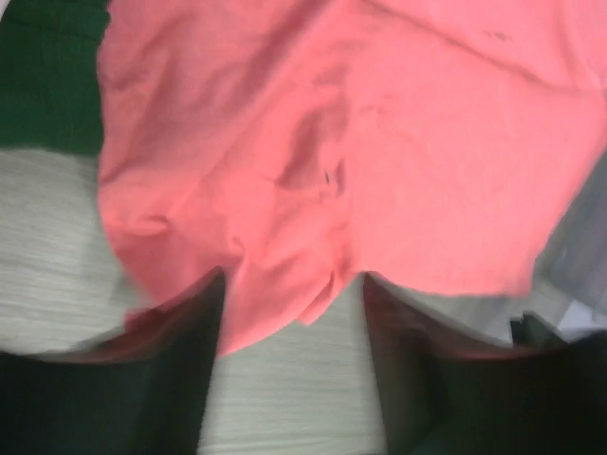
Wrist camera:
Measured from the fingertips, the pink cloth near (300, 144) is 13.7 centimeters away.
